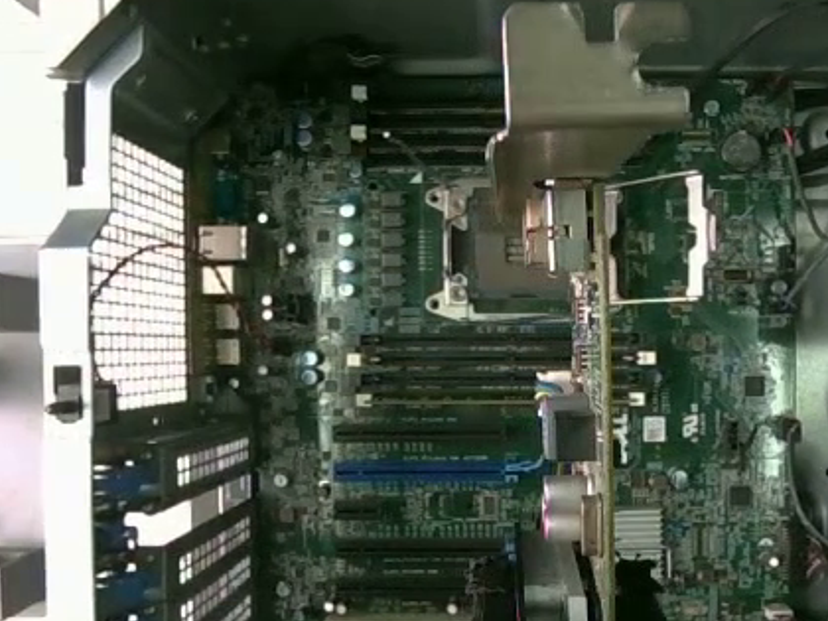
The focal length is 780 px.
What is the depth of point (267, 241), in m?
0.408
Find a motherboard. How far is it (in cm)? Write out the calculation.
Location: (403, 344)
Opposite edges: (227, 368), (791, 365)
Size in pixels = √((791 - 227)² + (368 - 365)²) = 564 px
Physical size ≈ 29.6 cm
Depth = focal length × physical size / size in pixels = 780 × 29.6 / 564 = 40.9 cm
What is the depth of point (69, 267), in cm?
26.0
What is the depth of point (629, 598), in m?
0.133
